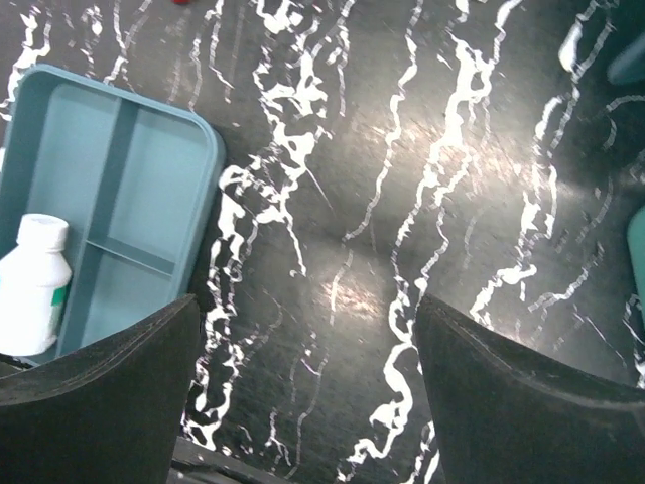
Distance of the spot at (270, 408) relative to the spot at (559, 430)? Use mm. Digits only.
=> 286
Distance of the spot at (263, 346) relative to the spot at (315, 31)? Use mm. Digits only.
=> 219
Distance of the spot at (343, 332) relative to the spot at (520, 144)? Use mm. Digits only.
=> 167
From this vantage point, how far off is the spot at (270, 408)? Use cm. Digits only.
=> 32.2
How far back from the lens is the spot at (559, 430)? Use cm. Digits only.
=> 6.2
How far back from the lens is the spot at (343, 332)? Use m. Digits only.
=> 0.305
